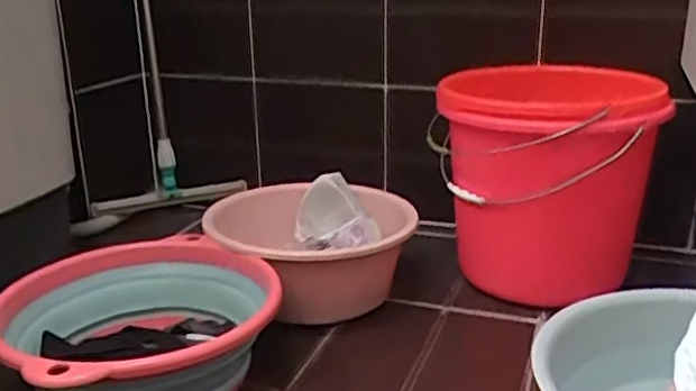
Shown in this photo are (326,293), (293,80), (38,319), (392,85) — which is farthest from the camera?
(293,80)

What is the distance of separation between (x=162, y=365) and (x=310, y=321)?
1.161ft

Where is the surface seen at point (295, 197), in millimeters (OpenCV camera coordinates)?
(-95, 3, 1267)

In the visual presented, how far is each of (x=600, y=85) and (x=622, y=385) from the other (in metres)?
0.507

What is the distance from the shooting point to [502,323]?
1.081 m

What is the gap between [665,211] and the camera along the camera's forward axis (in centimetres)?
130.4

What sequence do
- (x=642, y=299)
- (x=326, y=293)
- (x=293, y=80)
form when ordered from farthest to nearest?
(x=293, y=80) → (x=326, y=293) → (x=642, y=299)

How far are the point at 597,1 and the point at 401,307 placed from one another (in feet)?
2.228

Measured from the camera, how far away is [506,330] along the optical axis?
1061 mm

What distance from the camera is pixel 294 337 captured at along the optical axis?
3.356 ft

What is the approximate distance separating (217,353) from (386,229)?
483 millimetres

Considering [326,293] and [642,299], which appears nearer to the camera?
[642,299]

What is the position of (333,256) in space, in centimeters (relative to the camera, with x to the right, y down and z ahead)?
(-2.0, 8.9, 100.8)

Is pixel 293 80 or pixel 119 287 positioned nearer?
pixel 119 287

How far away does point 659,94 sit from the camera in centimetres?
104.7

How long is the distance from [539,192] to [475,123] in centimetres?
13.8

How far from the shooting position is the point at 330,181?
1.258 m

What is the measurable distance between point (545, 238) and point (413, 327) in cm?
24.6

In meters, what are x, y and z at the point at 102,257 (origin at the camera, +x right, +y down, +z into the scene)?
(-0.361, 0.092, 1.023)

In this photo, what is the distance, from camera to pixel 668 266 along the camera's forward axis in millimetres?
1217

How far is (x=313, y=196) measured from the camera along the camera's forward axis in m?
1.263

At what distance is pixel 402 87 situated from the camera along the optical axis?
1420 mm

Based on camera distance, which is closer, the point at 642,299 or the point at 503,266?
the point at 642,299
